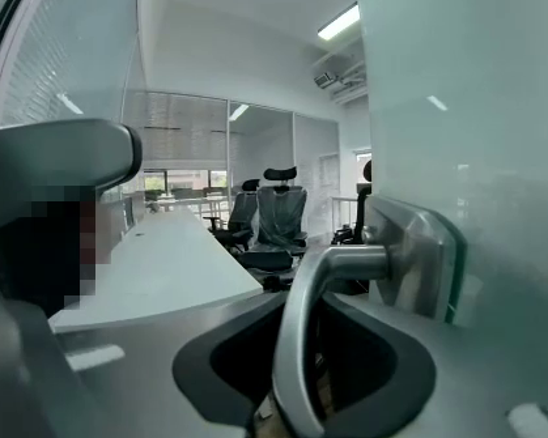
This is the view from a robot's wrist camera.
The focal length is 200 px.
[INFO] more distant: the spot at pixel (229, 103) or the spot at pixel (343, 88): the spot at pixel (343, 88)
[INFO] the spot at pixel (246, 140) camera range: 3.37 m
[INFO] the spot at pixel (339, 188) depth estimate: 4.35 m
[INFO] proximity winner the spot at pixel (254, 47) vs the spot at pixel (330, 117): the spot at pixel (254, 47)
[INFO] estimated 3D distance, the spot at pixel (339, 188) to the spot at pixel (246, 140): 2.34 m
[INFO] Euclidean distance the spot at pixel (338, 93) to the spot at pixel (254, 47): 2.11 m
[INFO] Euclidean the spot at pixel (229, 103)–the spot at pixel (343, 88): 2.58 m
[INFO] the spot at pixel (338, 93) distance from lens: 3.87 m
